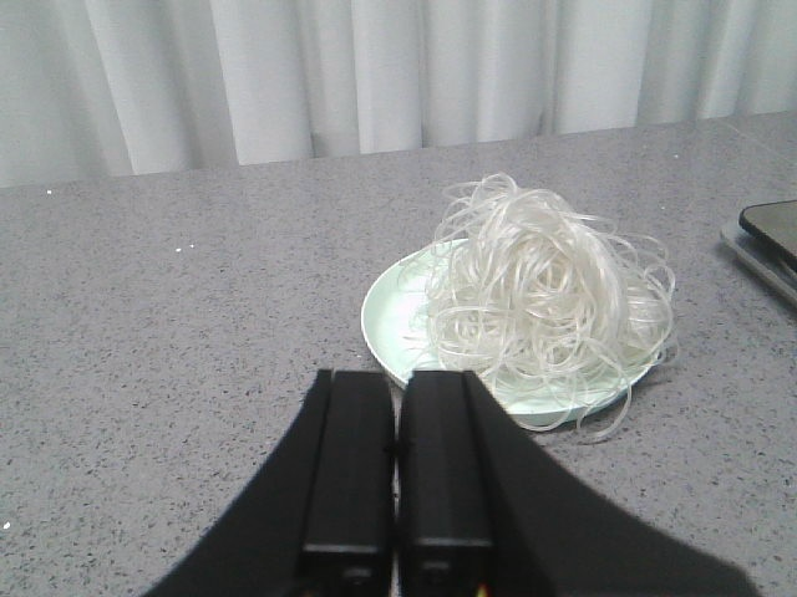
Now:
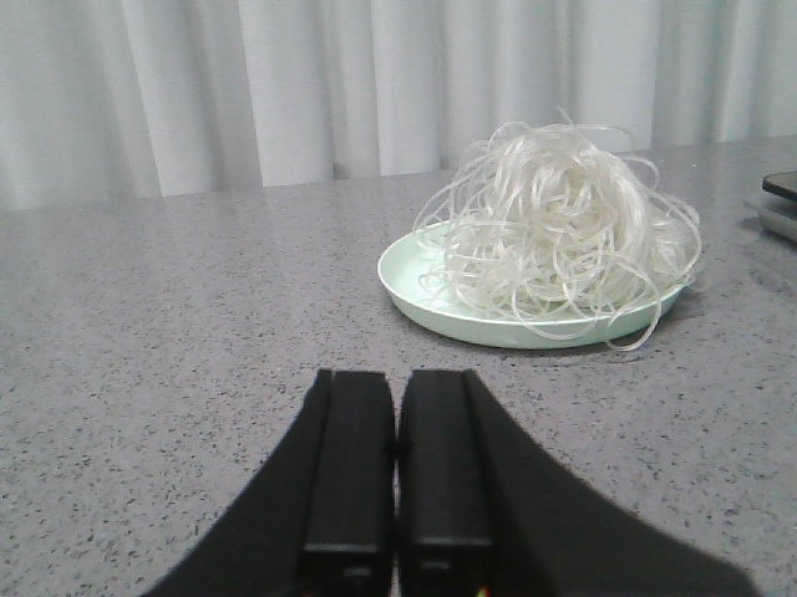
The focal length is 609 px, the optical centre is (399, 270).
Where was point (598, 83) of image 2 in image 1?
[586, 60]
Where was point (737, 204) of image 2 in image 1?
[714, 221]
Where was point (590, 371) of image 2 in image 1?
[562, 455]
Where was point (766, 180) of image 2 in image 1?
[742, 216]
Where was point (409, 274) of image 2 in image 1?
[391, 316]
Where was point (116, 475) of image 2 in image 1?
[123, 582]
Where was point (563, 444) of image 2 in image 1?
hidden
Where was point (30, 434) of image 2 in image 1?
[36, 525]
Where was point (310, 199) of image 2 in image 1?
[289, 189]
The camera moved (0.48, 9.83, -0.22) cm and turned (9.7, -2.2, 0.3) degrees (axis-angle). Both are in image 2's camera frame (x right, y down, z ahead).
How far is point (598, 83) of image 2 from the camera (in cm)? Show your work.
In image 1: (586, 60)
Lens distortion: small
Without the rotation = (586, 60) rotated by (-9.7, 2.2, -0.3) degrees = (603, 167)
Parallax in y = 167 − 83 = 84 px
Pixels from centre = 167 − 270 = -103 px
Depth = (focal length × move down − pixels from centre × move ahead) ÷ parallax = (609 × 9.83 − (-103) × (-0.22)) ÷ 84 = (5986.47 − 22.66) ÷ 84 = 5963.81 ÷ 84 = 71.0 cm
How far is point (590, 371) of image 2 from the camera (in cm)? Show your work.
In image 1: (562, 455)
Lens distortion: small
Without the rotation = (562, 455) rotated by (-9.7, 2.2, -0.3) degrees = (601, 577)
Parallax in y = 577 − 371 = 206 px
Pixels from centre = 577 − 270 = 307 px
Depth = (focal length × move down − pixels from centre × move ahead) ÷ parallax = (609 × 9.83 − 307 × (-0.22)) ÷ 206 = (5986.47 − (-67.54)) ÷ 206 = 6054.01 ÷ 206 = 29.4 cm
